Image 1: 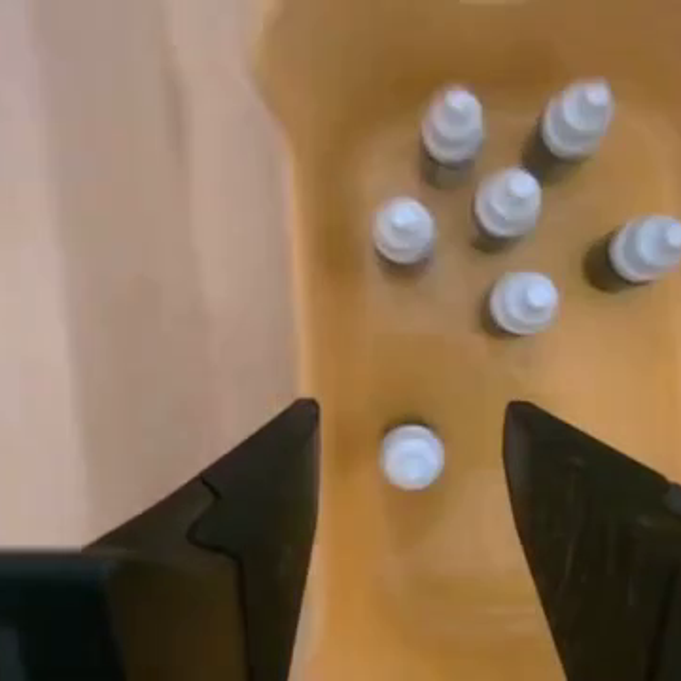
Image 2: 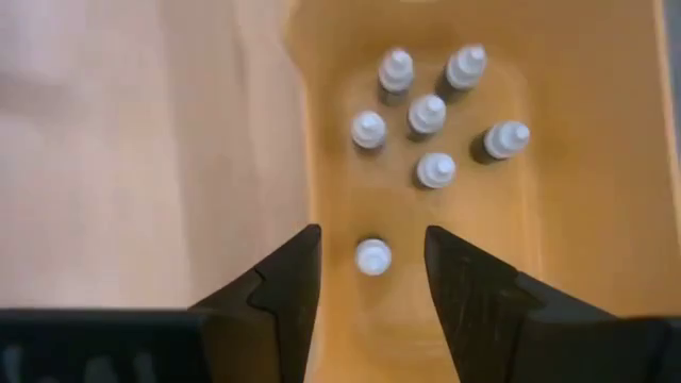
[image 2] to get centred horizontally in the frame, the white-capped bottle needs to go left.
